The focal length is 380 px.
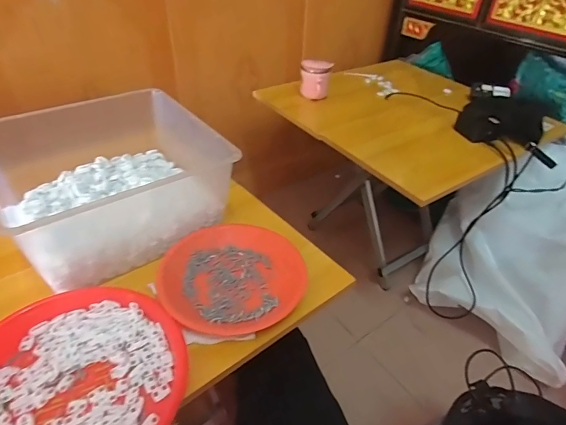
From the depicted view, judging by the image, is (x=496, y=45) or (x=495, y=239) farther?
(x=496, y=45)

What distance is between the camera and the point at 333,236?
4.117 ft

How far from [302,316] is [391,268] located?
2.296 feet

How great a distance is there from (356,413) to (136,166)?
0.678m

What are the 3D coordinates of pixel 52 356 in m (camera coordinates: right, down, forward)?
(-0.257, 0.161, 0.426)

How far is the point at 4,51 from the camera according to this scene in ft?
2.463

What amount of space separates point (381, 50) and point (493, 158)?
69.5cm

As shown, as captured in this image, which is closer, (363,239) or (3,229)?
(3,229)

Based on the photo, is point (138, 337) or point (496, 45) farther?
point (496, 45)

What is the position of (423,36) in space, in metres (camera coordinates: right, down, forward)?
(0.459, -0.574, 1.250)

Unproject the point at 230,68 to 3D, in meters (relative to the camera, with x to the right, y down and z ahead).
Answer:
(-0.154, -0.418, 1.108)

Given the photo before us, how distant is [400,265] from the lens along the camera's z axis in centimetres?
117.2

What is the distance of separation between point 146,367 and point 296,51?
3.453ft

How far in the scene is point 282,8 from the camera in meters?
1.101

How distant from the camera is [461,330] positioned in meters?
1.015

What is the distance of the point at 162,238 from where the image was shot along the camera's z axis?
547mm

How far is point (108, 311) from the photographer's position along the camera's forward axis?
474 mm

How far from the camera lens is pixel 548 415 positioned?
54.0cm

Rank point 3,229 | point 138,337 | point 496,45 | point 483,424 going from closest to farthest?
point 3,229
point 138,337
point 483,424
point 496,45

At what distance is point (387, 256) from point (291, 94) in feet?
1.779

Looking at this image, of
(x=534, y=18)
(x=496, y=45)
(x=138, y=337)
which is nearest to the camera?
(x=138, y=337)

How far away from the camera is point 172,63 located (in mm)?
979

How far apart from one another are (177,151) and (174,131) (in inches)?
1.48
